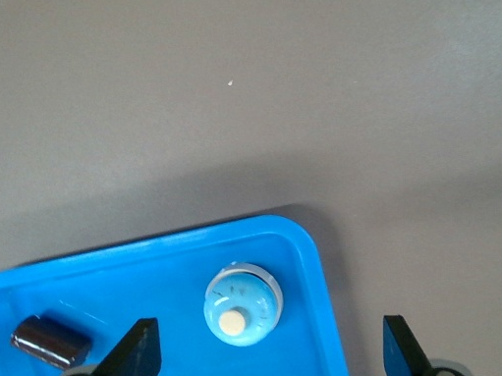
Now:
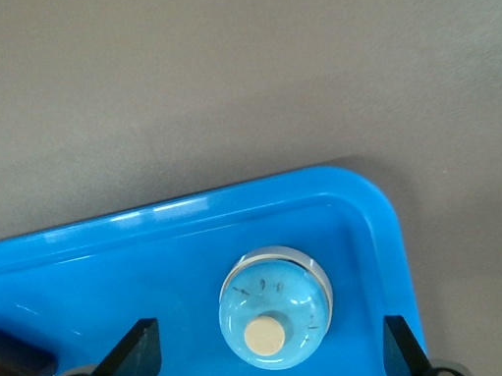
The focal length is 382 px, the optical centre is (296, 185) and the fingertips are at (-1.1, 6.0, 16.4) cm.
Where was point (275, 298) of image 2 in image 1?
[240, 298]
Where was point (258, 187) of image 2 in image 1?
[229, 227]
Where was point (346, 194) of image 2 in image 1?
[284, 234]
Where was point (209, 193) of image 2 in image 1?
[198, 230]
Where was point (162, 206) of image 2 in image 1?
[166, 238]
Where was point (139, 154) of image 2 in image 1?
[152, 199]
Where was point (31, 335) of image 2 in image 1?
[73, 323]
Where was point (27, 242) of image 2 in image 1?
[72, 261]
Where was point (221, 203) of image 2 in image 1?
[206, 237]
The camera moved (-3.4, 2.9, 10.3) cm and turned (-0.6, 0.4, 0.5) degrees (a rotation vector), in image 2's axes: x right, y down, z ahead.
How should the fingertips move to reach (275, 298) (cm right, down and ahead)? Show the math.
In image 1: (240, 298)
Lens distortion: small
With the camera's turn undone = (240, 298) rotated by (0.6, -0.4, -0.5) degrees = (238, 294)
Shift in x = 238 − 275 = -37 px
Pixels from centre = 238 − 296 = -58 px
Depth = (focal length × move right − pixels from centre × move ahead) / shift = (382 × (-3.4) − (-58) × 10.3) / (-37) = (-1298.8 − (-597.4)) / (-37) = -701.4 / (-37) = 19.0 cm
Right of the camera = (x − centre x) × depth / focal length = (275 − 296) × 19.0 / 382 = -1.0 cm
Down from the camera = (y − centre y) × depth / focal length = (298 − 185) × 19.0 / 382 = 5.6 cm
Offset = (right, down, depth) − fingertips = (-1.0, 5.6, 19.0) − (-1.1, 6.0, 16.4) = (0.1, -0.4, 2.6) cm
Between the fingers? no
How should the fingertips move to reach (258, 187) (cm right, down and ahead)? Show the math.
In image 1: (229, 227)
Lens distortion: small
With the camera's turn undone = (229, 227) rotated by (0.6, -0.4, -0.5) degrees = (227, 224)
Shift in y = 224 − 187 = 37 px
Pixels from centre = 224 − 185 = 39 px
Depth = (focal length × move down − pixels from centre × move ahead) / shift = (382 × 2.9 − 39 × 10.3) / 37 = (1107.8 − 401.7) / 37 = 706.1 / 37 = 19.1 cm
Right of the camera = (x − centre x) × depth / focal length = (258 − 296) × 19.1 / 382 = -1.9 cm
Down from the camera = (y − centre y) × depth / focal length = (187 − 185) × 19.1 / 382 = 0.1 cm
Offset = (right, down, depth) − fingertips = (-1.9, 0.1, 19.1) − (-1.1, 6.0, 16.4) = (-0.8, -5.9, 2.7) cm
Between the fingers? no
